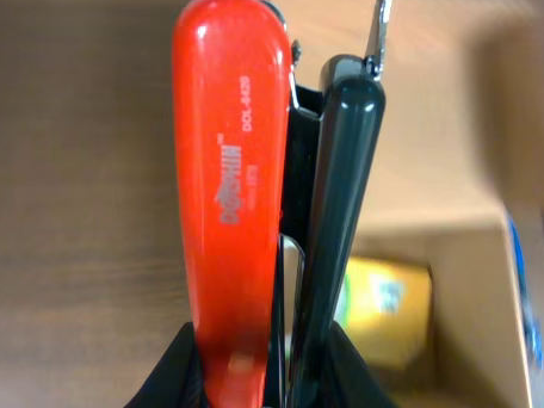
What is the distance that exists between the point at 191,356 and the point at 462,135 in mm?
256

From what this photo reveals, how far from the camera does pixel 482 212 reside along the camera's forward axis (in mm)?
262

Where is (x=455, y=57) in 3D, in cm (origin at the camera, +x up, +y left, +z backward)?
(10.5, -13.2, -27.9)

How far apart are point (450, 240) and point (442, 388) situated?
0.13 meters

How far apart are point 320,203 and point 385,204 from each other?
0.20 m

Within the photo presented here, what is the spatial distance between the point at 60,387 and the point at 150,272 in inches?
4.35

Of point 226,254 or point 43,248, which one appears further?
point 43,248

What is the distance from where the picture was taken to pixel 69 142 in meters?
0.33

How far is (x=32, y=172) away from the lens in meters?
0.32

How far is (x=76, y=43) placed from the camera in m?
0.35

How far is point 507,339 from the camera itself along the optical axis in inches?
10.26

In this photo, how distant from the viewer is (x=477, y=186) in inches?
10.44

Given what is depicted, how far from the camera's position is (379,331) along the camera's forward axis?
0.32 meters

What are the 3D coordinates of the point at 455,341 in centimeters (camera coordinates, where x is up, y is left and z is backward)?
(-11.2, -14.9, -31.5)

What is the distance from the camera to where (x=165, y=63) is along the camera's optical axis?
0.36 m

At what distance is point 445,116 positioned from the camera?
0.27 m

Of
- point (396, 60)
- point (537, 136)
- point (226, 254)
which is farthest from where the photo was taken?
point (537, 136)

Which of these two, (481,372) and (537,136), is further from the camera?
(537,136)

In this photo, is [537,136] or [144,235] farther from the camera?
[537,136]

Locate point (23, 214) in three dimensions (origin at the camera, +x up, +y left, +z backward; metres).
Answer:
(-0.008, 0.207, -0.316)

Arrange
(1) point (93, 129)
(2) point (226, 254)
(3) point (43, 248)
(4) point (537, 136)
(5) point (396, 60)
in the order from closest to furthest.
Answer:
(2) point (226, 254) → (5) point (396, 60) → (3) point (43, 248) → (1) point (93, 129) → (4) point (537, 136)

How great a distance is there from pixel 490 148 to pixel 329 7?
147 millimetres

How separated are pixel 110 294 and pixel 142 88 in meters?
0.18
